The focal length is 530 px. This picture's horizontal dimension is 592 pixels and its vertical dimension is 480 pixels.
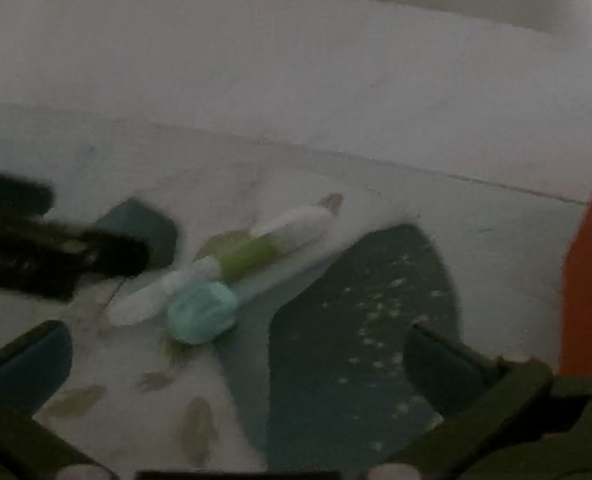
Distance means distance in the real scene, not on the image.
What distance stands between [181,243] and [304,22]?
325 millimetres

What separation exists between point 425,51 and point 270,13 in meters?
0.183

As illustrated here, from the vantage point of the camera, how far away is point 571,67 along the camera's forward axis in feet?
1.524

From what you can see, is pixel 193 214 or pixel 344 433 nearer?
pixel 344 433

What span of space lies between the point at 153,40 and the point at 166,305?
354mm

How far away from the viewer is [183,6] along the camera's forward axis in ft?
1.884

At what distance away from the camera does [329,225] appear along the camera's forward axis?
12.86 inches

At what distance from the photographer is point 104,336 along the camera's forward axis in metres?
0.271

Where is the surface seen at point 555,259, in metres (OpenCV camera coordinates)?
(0.165, 0.014, 0.305)

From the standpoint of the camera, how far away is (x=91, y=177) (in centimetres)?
36.6

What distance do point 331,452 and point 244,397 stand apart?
0.051 meters

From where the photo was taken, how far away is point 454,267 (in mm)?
303

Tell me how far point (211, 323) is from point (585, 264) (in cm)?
20.4

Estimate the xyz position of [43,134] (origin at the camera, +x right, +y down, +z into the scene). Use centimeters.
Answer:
(-21.4, -8.9, 40.6)

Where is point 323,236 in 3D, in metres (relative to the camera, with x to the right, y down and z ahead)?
(0.017, -0.002, 0.322)

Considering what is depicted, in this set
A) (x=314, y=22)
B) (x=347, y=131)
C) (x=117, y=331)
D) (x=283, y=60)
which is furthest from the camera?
(x=314, y=22)

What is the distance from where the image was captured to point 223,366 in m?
0.260

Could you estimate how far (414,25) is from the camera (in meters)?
0.522

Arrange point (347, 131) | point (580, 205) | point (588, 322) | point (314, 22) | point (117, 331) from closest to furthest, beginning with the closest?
point (588, 322) < point (117, 331) < point (580, 205) < point (347, 131) < point (314, 22)

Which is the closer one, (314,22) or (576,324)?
(576,324)

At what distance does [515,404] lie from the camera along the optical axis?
0.255 feet

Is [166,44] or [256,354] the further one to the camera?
[166,44]

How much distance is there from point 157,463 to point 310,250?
151 mm
